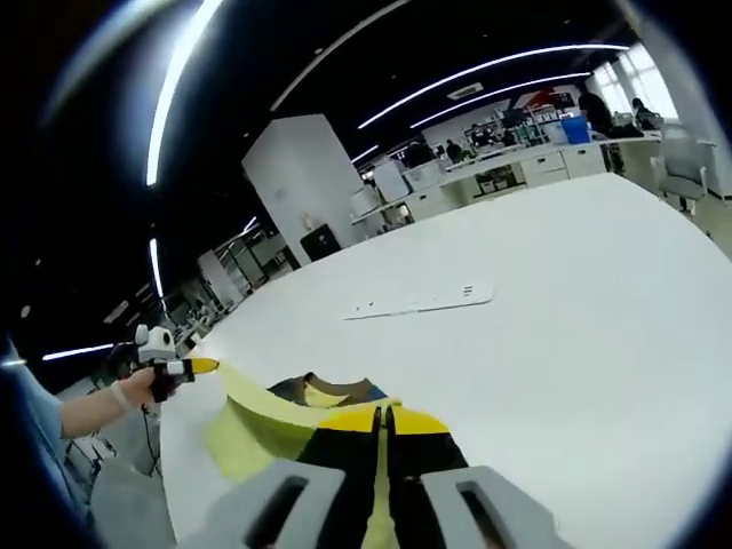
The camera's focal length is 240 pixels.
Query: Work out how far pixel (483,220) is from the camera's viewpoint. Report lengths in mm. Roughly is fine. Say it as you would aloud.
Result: Five hundred eighty-one millimetres
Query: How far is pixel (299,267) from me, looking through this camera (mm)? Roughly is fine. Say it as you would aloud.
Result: Three thousand five hundred twenty-six millimetres
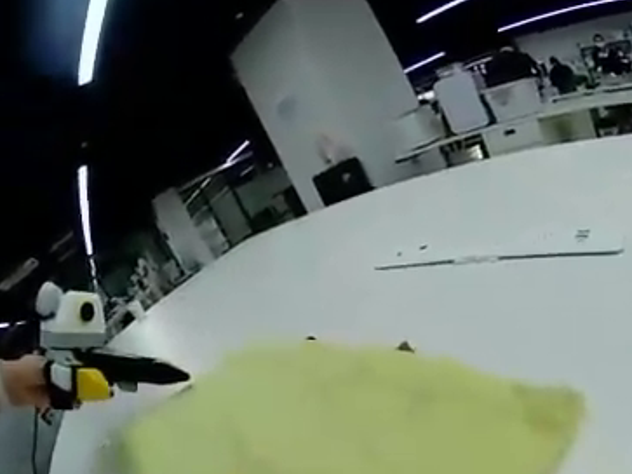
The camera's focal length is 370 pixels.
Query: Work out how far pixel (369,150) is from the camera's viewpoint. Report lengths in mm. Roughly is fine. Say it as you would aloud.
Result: Two thousand eight hundred forty-five millimetres
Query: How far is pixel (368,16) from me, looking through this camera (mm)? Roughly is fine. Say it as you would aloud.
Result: Three thousand one hundred fifty-five millimetres
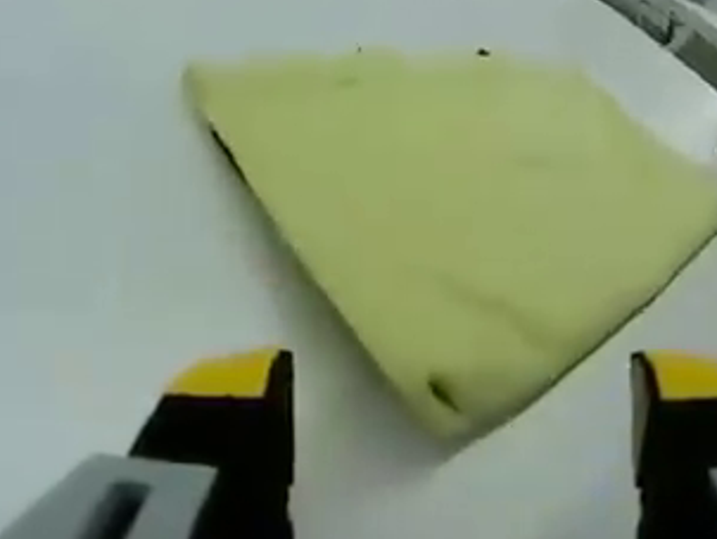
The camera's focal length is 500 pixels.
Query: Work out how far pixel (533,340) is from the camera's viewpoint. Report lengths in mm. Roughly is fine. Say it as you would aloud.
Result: One hundred ninety-four millimetres
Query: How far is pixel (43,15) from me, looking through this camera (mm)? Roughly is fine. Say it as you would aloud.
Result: Two hundred thirty-eight millimetres
